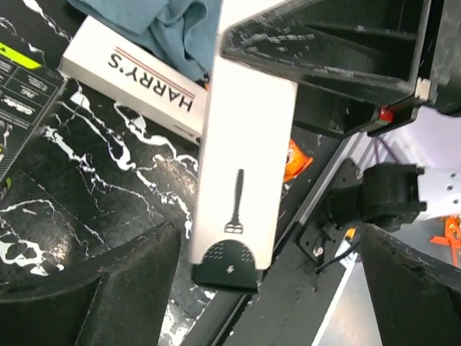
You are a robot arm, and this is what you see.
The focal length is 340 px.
the box at pixel [100, 57] left/right from fingers	177 mm left
forward reach from fingertips to the box at pixel [100, 57]	233 mm
